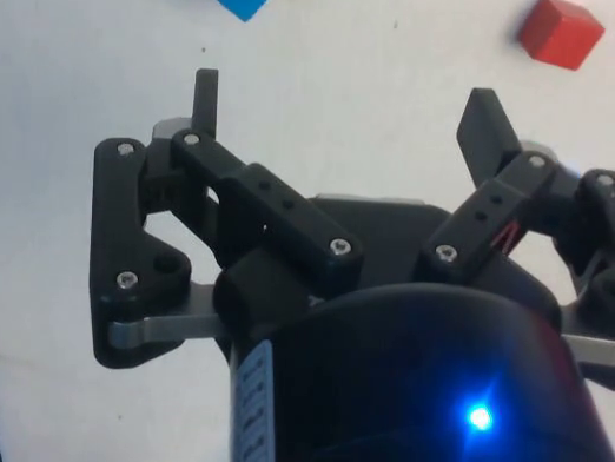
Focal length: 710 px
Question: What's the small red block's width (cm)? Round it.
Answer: To fit around the small red block, the fingers should spread 4 centimetres.

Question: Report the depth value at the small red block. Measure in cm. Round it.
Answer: The depth of the small red block is 40 centimetres.

